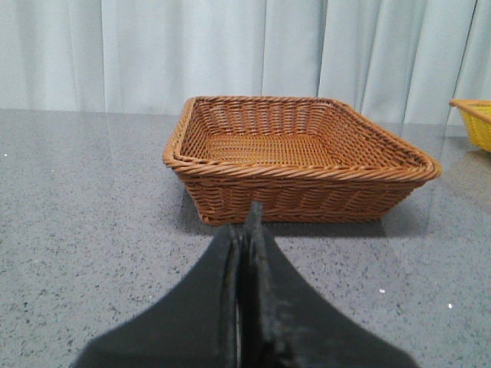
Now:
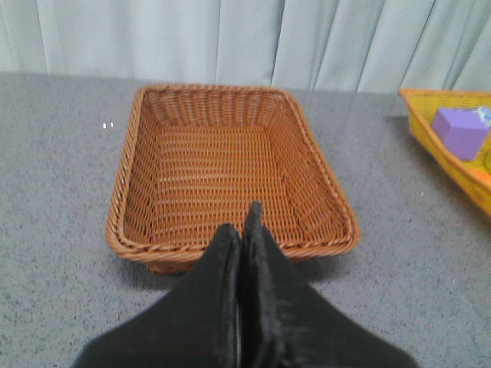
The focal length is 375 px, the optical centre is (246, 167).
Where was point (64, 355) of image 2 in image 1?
[107, 279]
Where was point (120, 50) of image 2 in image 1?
[172, 88]
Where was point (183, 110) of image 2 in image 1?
[232, 120]
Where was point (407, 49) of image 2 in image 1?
[450, 77]
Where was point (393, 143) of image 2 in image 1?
[455, 150]
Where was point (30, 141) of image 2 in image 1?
[86, 146]
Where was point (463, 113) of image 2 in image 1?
out of view
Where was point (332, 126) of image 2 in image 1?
hidden
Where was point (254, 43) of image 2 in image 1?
[297, 76]
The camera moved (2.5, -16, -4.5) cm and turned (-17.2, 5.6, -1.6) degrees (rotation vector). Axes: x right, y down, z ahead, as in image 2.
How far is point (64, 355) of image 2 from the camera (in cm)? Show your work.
Same point in image 1: (107, 279)
Lens distortion: small
Corrected for the turn = (107, 279) rotated by (17.2, -5.6, 1.6) degrees = (69, 161)
Shift in y = 161 - 355 = -194 px
Pixels from centre = 161 - 167 = -6 px
Depth = (focal length × move down - pixels from centre × move ahead) / shift = (375 × (-16) - (-6) × (-4.5)) / (-194) = (-6000 - 27) / (-194) = -6027 / (-194) = 31.1 cm
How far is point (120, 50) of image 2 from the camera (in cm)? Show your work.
Same point in image 1: (172, 88)
Lens distortion: small
Corrected for the turn = (172, 88) rotated by (17.2, -5.6, 1.6) degrees = (125, -49)
Shift in y = -49 - 50 = -99 px
Pixels from centre = -49 - 167 = -216 px
Depth = (focal length × move down - pixels from centre × move ahead) / shift = (375 × (-16) - (-216) × (-4.5)) / (-99) = (-6000 - 972) / (-99) = -6972 / (-99) = 70.4 cm
